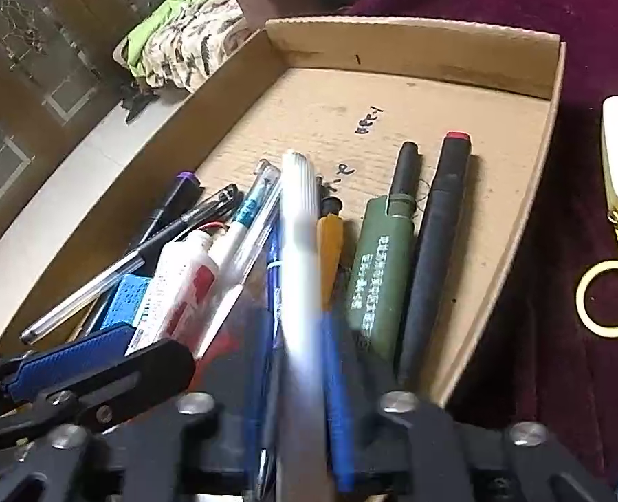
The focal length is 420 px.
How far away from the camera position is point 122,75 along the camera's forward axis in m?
2.686

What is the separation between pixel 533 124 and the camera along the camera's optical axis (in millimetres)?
180

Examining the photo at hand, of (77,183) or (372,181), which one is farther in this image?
(77,183)

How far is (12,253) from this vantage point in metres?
2.155

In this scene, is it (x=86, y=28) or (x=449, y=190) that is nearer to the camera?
(x=449, y=190)

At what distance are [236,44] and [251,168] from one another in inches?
52.95

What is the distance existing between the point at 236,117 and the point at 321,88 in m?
0.063

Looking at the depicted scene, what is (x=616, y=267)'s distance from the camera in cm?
13.1

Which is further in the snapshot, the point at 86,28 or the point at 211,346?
the point at 86,28

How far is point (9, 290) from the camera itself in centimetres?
192.2

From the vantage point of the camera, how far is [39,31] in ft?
6.961

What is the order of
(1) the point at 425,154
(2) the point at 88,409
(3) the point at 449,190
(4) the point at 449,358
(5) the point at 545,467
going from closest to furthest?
(5) the point at 545,467 < (2) the point at 88,409 < (4) the point at 449,358 < (3) the point at 449,190 < (1) the point at 425,154

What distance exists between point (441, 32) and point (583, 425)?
0.194 meters

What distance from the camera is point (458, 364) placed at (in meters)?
0.106

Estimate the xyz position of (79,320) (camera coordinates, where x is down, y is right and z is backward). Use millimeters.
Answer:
(46, -139, -229)

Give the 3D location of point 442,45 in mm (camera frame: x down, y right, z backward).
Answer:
(-109, 73, -200)

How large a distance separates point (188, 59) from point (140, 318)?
1796 mm

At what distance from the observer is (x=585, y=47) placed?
0.652 ft

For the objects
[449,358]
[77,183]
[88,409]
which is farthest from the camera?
[77,183]

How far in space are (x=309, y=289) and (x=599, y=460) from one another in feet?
0.374

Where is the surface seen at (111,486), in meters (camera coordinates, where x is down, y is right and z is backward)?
(0.047, -0.037, -0.066)

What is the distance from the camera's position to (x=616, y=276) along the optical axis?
5.19 inches

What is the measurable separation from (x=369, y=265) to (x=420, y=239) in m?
0.026
